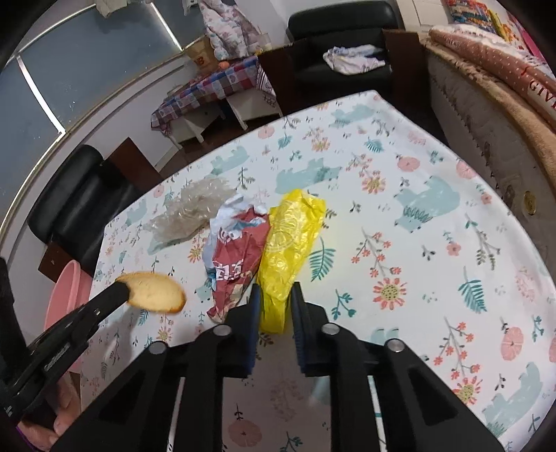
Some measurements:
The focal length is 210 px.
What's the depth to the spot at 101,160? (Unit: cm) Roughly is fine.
112 centimetres
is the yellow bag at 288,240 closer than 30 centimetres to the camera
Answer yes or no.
yes
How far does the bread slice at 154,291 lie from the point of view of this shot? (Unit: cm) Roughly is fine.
16 centimetres
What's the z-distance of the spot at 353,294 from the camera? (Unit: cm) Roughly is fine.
12 centimetres
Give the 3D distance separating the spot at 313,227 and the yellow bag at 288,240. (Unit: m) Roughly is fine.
0.02 metres
